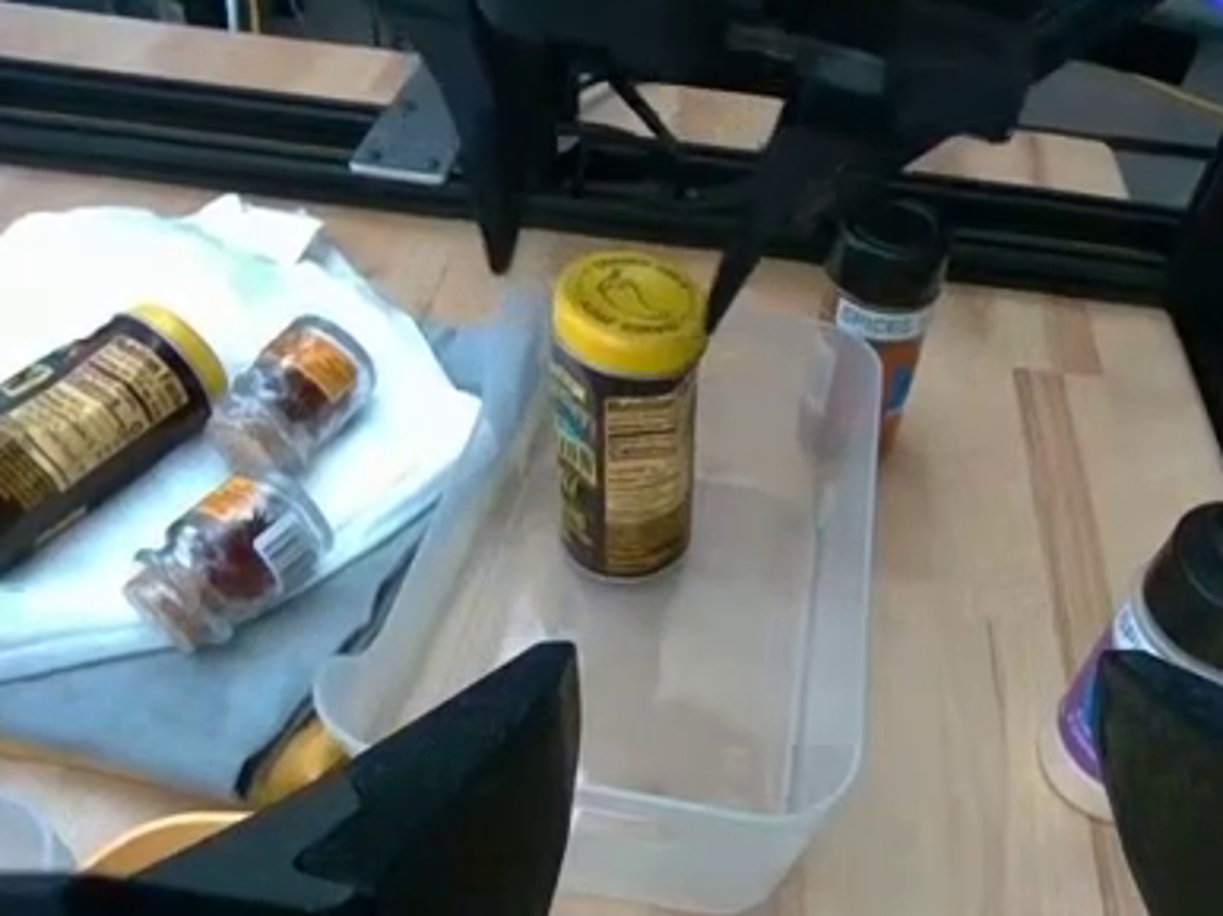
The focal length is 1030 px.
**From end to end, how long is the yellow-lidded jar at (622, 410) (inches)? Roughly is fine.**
5

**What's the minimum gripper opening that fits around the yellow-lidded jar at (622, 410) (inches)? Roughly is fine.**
2

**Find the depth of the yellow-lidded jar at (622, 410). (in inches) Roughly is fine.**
13

